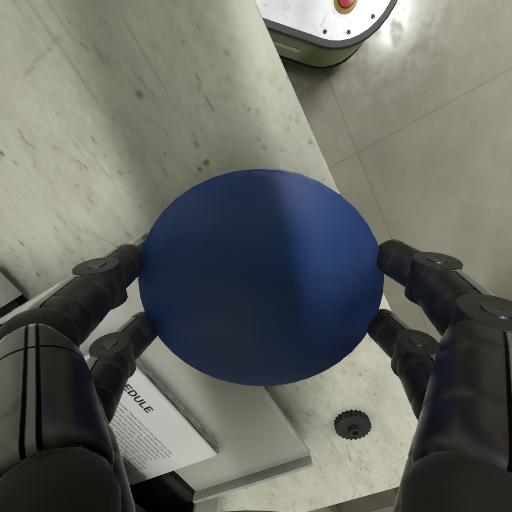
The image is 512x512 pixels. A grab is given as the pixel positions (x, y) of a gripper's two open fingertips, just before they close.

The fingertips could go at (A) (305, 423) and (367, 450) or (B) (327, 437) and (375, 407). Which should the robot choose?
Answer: B

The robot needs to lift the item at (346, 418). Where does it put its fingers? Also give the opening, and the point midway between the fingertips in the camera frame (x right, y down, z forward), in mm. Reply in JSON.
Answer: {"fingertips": [[324, 430], [381, 418]], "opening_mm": 58, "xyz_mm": [98, 172, 280]}

